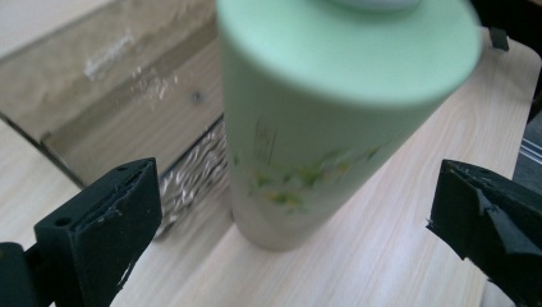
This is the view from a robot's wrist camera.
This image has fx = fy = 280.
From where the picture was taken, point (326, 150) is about nine centimetres away.
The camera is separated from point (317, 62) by seven centimetres.
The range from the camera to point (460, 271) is twenty-three centimetres.
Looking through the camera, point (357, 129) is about eight centimetres away.
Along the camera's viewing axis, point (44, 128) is twenty-four centimetres out.
